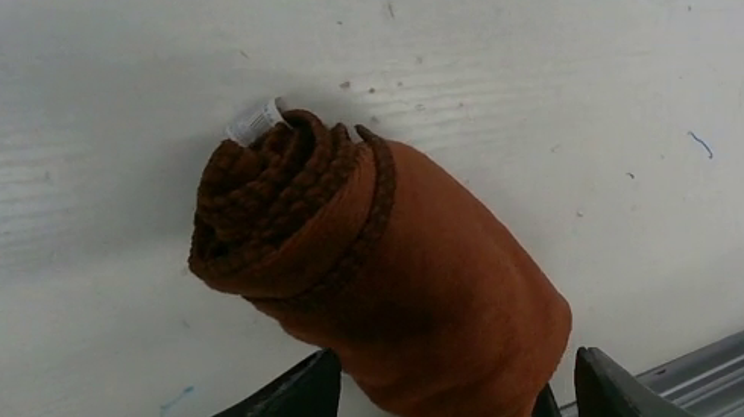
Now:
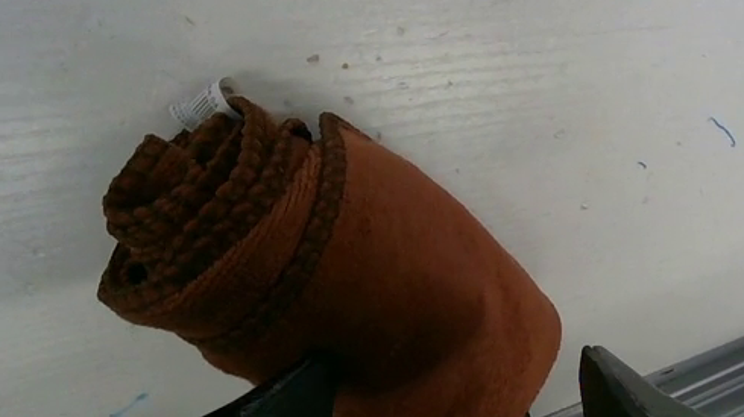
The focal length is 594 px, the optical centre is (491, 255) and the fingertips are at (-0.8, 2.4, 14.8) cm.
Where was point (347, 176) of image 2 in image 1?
[397, 173]
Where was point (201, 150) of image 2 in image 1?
[274, 147]
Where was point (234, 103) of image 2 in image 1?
[292, 116]
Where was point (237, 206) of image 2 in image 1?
[310, 191]
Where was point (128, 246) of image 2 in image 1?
[216, 227]
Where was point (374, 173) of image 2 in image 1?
[416, 175]
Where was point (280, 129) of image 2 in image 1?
[338, 132]
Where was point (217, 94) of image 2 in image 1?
[273, 111]
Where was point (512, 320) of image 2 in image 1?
[531, 305]
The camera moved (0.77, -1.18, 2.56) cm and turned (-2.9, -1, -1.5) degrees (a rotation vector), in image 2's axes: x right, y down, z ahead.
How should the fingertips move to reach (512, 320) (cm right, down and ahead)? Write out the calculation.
In image 1: (531, 305)
Lens distortion: small
With the camera's turn undone = (531, 305) rotated by (2.9, 1, 1.5) degrees = (540, 276)
Shift in y = 276 - 320 = -44 px
Pixels from centre = 276 - 255 = 21 px
Depth = (focal length × move down - pixels from centre × move ahead) / shift = (594 × (-1.18) - 21 × 2.56) / (-44) = (-700.92 - 53.76) / (-44) = -754.68 / (-44) = 17.2 cm
Right of the camera = (x - centre x) × depth / focal length = (512 - 491) × 17.2 / 594 = 0.6 cm
Down from the camera = (y - centre y) × depth / focal length = (320 - 255) × 17.2 / 594 = 1.9 cm
From the fingertips = (right, down, depth) - fingertips = (0.6, 1.9, 17.2) - (-0.8, 2.4, 14.8) = (1.4, -0.5, 2.4) cm
Between the fingers? no
